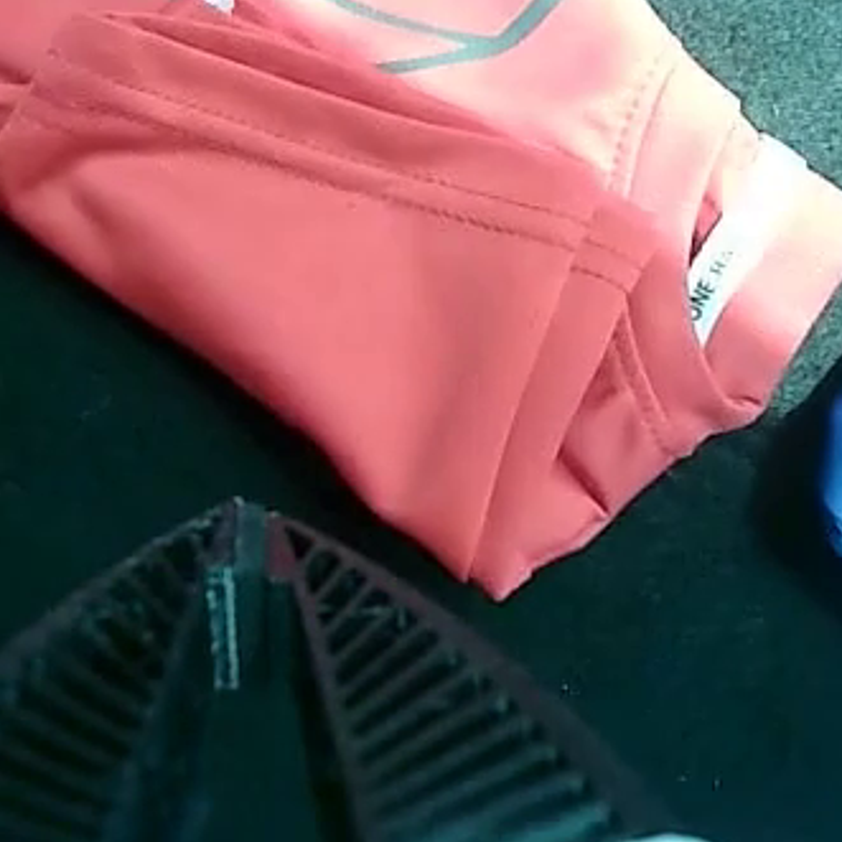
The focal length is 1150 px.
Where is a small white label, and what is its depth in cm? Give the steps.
Location: (726, 260)
Edges: (692, 321), (787, 150)
Apparent size = √((787 - 692)² + (321 - 150)²) = 196 px
True size ≈ 4.3 cm
Distance from the camera = focal length × true size / apparent size = 1150 × 4.3 / 196 = 25.2 cm
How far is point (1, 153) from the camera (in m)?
0.243
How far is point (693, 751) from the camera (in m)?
0.291
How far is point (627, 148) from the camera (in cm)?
24.5
